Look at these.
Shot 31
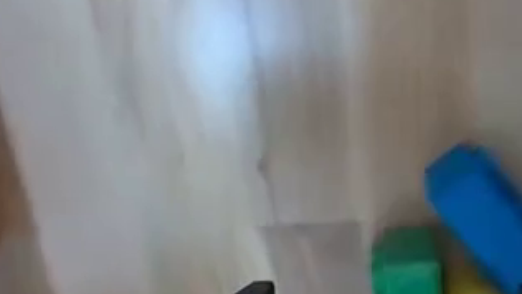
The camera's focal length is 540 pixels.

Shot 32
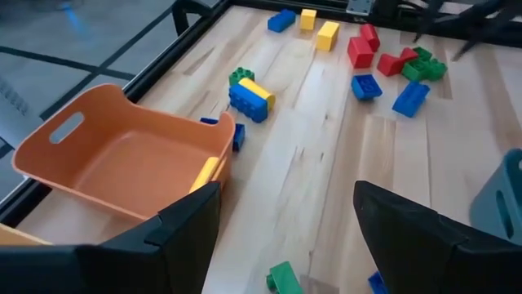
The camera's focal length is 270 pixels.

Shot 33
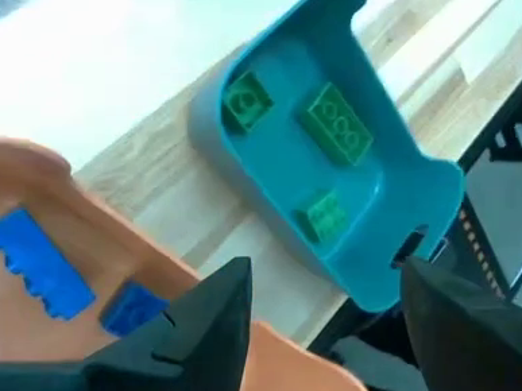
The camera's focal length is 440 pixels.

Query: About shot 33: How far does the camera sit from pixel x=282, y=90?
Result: 33.3 cm
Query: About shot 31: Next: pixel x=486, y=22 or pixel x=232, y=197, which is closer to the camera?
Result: Pixel x=486, y=22
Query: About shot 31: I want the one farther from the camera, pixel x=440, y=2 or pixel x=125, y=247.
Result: Pixel x=125, y=247
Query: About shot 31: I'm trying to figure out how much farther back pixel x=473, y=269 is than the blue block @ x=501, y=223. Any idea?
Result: 2.8 cm
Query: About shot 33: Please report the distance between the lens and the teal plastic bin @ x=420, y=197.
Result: 36.7 cm
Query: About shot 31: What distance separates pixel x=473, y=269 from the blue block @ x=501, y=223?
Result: 3.5 cm
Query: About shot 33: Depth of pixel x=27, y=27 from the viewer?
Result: 24.9 cm
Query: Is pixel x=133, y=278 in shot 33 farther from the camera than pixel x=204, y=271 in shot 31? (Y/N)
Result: Y
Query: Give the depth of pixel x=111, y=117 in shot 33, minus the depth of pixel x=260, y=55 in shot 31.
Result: 8.4 cm
